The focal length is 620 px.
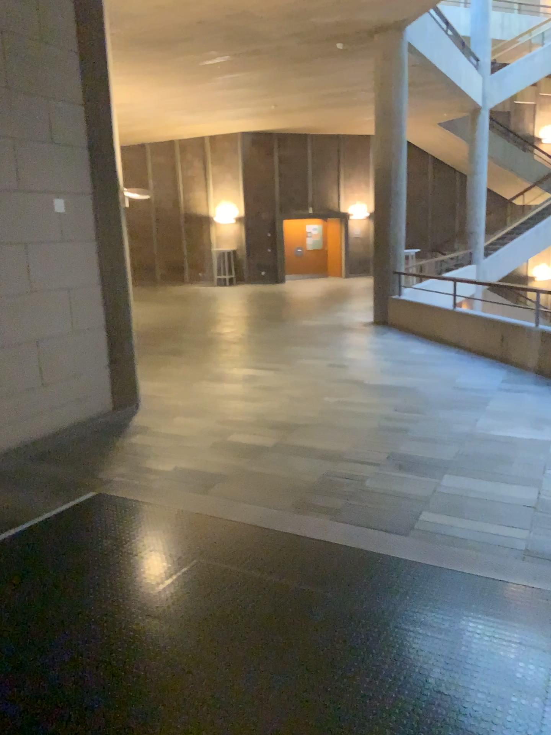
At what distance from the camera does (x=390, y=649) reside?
2395mm

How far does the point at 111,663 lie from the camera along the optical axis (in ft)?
7.63

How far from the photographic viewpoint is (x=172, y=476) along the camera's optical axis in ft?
14.0

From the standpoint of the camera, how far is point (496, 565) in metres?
3.05

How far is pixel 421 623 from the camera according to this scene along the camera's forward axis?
2.56 meters

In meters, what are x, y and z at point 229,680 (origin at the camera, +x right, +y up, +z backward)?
(-0.16, -1.16, -2.23)

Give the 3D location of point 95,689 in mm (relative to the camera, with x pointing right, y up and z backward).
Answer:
(-637, -1168, -2182)

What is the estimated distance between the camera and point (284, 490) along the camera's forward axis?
4012mm

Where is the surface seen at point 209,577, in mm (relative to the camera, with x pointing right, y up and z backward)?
(-310, -1040, -2941)

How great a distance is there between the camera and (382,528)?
11.4ft

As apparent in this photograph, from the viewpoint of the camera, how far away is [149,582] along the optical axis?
2.89 metres

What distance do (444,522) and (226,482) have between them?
4.76ft

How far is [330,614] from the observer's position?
2.63m

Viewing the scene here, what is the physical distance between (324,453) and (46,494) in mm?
1985

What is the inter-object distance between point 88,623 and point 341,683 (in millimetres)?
1077
